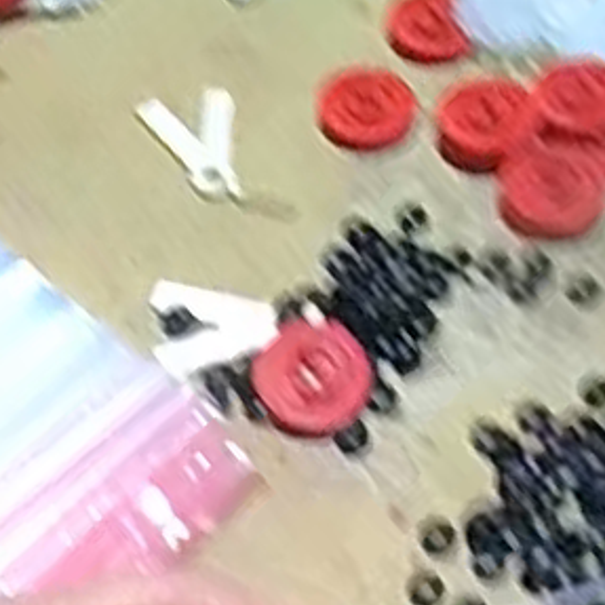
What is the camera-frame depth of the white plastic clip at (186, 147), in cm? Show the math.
Edge pixels: (212, 87), (212, 198)
True size across the line of sight ~ 3.7 cm
Size in pixels = 198 - 87 = 111 px
Focal length ~ 1260 px
Depth = focal length * true size / size in pixels = 1260 * 3.7 / 111 = 42.0 cm
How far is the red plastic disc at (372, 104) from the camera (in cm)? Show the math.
Edge pixels: (315, 109), (418, 109)
True size across the line of sight ~ 3.5 cm
Size in pixels = 418 - 315 = 103 px
Depth = focal length * true size / size in pixels = 1260 * 3.5 / 103 = 42.8 cm
